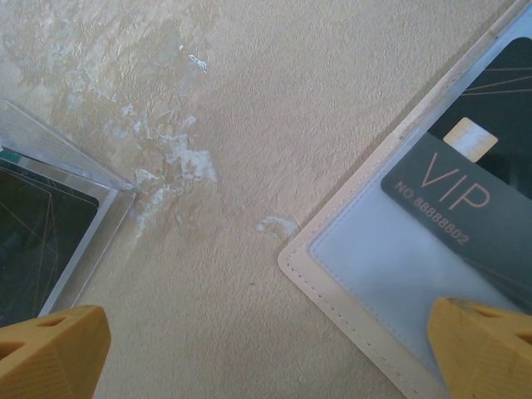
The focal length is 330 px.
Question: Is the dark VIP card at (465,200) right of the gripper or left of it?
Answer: right

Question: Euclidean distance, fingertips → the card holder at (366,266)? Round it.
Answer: 4 centimetres

